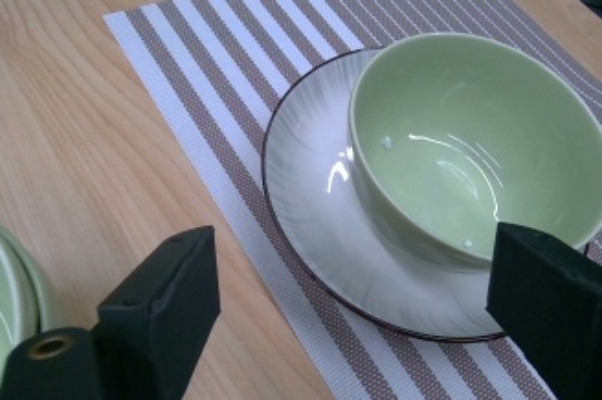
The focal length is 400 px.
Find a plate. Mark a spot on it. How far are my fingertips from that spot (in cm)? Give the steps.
Where the fingertips would meet: pixel (353, 243), depth ≈ 11.2 cm
Plate: pixel (421, 298), depth ≈ 20.8 cm
Ahead = object depth − fingertip depth = 20.8 − 11.2 = 9.6 cm
Right of the fingertips ≈ 4.3 cm
Down from the fingertips ≈ 3.4 cm
Distance = √(ahead² + right² + down²) = √(9.6² + 4.3² + 3.4²) = 11.1 cm
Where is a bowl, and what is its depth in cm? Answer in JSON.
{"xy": [478, 142], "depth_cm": 23.9}
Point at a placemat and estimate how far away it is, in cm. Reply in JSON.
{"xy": [221, 52], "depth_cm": 27.2}
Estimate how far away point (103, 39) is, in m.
0.262
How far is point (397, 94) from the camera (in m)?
0.219
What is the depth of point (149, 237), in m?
0.212
